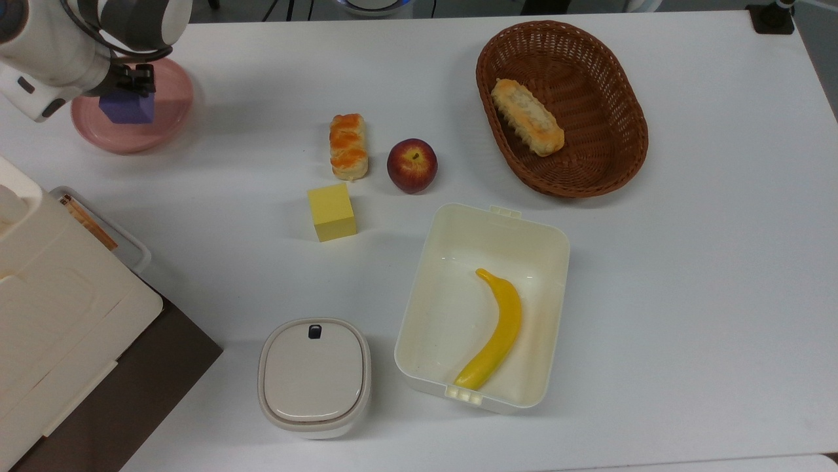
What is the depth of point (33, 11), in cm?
55.6
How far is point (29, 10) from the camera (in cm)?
55.1
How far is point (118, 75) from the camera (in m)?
0.768
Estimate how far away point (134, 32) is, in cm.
60.6
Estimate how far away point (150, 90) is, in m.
0.842
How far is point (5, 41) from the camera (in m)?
0.554
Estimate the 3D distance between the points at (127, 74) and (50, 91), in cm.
12.9
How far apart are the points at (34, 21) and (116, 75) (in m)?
0.205
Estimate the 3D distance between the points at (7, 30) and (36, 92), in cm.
14.9
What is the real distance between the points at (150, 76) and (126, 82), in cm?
3.2
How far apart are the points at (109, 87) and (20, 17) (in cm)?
21.8
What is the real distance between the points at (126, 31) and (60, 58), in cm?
8.2
